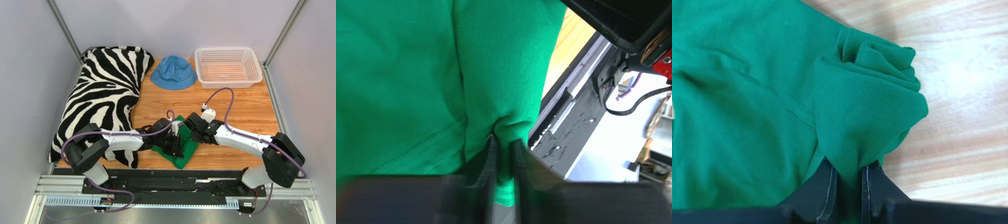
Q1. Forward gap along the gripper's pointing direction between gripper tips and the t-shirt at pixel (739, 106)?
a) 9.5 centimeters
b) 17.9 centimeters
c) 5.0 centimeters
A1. c) 5.0 centimeters

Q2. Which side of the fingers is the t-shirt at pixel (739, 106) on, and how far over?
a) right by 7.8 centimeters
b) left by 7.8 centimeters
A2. b) left by 7.8 centimeters

